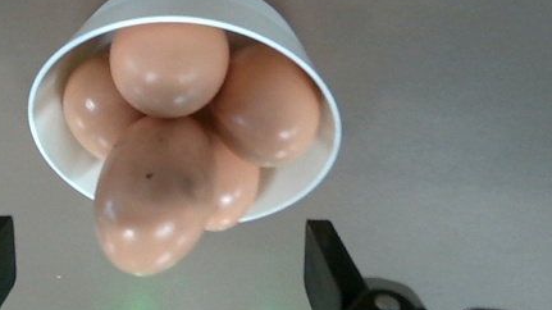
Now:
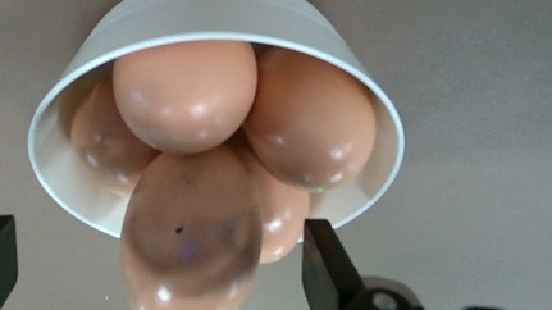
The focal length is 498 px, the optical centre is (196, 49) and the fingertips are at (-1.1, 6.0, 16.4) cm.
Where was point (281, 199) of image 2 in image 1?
[234, 174]
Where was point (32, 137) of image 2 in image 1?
[33, 92]
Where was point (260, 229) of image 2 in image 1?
[214, 195]
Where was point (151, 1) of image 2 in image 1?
out of view
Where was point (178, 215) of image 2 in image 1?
[149, 164]
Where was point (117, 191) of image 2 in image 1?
[96, 153]
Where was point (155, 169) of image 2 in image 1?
[135, 129]
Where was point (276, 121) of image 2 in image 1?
[238, 103]
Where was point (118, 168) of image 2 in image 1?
[101, 131]
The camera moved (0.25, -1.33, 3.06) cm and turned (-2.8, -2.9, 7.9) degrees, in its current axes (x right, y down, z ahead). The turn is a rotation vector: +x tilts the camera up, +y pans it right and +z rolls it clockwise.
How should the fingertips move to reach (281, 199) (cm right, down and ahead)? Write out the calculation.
Match in image 1: (234, 174)
Lens distortion: small
Without the rotation = (234, 174) rotated by (2.8, 2.9, -7.9) degrees = (274, 141)
Parallax in y = 141 - 199 = -58 px
Pixels from centre = 141 - 49 = 92 px
Depth = (focal length * move down - pixels from centre * move ahead) / parallax = (498 * (-1.33) - 92 * 3.06) / (-58) = (-662.34 - 281.52) / (-58) = -943.86 / (-58) = 16.3 cm
Right of the camera = (x - centre x) * depth / focal length = (281 - 196) * 16.3 / 498 = 2.8 cm
Down from the camera = (y - centre y) * depth / focal length = (199 - 49) * 16.3 / 498 = 4.9 cm
From the fingertips = (right, down, depth) - fingertips = (2.8, 4.9, 16.3) - (-1.1, 6.0, 16.4) = (3.9, -1.1, -0.1) cm
Between the fingers? maybe
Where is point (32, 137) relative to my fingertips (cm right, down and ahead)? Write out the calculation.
Match in image 1: (33, 92)
Lens distortion: small
Without the rotation = (33, 92) rotated by (2.8, 2.9, -7.9) degrees = (67, 87)
Parallax in y = 87 - 137 = -50 px
Pixels from centre = 87 - 49 = 38 px
Depth = (focal length * move down - pixels from centre * move ahead) / parallax = (498 * (-1.33) - 38 * 3.06) / (-50) = (-662.34 - 116.28) / (-50) = -778.62 / (-50) = 15.6 cm
Right of the camera = (x - centre x) * depth / focal length = (32 - 196) * 15.6 / 498 = -5.1 cm
Down from the camera = (y - centre y) * depth / focal length = (137 - 49) * 15.6 / 498 = 2.8 cm
From the fingertips = (right, down, depth) - fingertips = (-5.1, 2.8, 15.6) - (-1.1, 6.0, 16.4) = (-4.0, -3.2, -0.8) cm
Between the fingers? no
